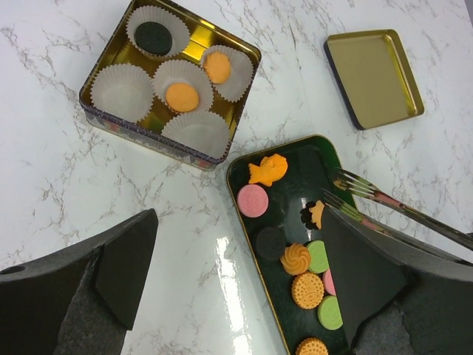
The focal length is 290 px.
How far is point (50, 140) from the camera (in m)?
0.326
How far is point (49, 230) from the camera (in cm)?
31.0
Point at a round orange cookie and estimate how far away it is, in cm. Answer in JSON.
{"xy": [307, 285], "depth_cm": 38.8}
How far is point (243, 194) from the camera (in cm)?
38.4
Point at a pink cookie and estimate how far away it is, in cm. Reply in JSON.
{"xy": [252, 199], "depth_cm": 38.7}
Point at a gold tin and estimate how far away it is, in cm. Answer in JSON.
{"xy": [205, 35], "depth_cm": 38.5}
